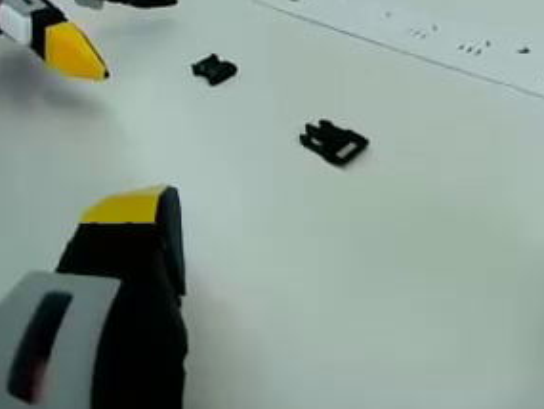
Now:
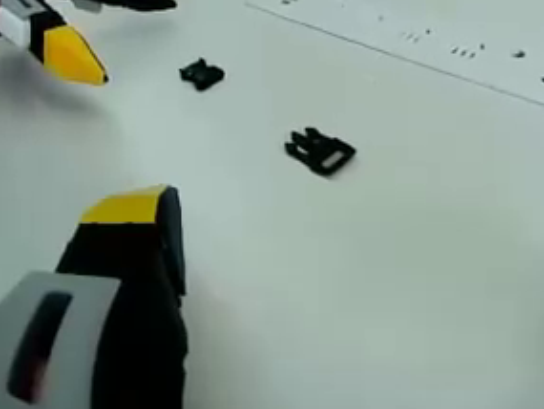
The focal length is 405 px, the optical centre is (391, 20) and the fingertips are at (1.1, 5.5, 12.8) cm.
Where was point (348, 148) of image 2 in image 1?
[361, 139]
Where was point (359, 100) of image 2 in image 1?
[369, 94]
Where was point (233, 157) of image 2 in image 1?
[242, 152]
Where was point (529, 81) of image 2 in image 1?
[534, 76]
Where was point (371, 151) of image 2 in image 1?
[381, 144]
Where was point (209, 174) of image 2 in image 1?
[222, 167]
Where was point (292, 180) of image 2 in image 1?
[301, 174]
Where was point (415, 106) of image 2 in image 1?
[423, 100]
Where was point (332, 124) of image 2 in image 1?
[343, 117]
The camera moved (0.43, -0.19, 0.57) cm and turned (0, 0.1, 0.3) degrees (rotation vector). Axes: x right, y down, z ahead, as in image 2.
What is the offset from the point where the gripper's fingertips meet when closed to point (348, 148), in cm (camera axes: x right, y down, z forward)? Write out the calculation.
In image 1: (361, 139)
Lens distortion: too large to triangulate
Estimated depth ≈ 17.7 cm
Right of the camera ≈ -2.0 cm
Down from the camera ≈ 5.8 cm
From the fingertips = (right, down, depth) − fingertips = (-2.0, 5.8, 17.7) − (1.1, 5.5, 12.8) = (-3.1, 0.3, 4.9) cm
Is that point where the fingertips would close? no
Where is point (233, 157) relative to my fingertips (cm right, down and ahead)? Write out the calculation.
In image 1: (242, 152)
Lens distortion: too large to triangulate
Estimated depth ≈ 17.5 cm
Right of the camera ≈ -7.5 cm
Down from the camera ≈ 6.5 cm
From the fingertips = (right, down, depth) − fingertips = (-7.5, 6.5, 17.5) − (1.1, 5.5, 12.8) = (-8.6, 1.0, 4.7) cm
Is that point where the fingertips would close? no
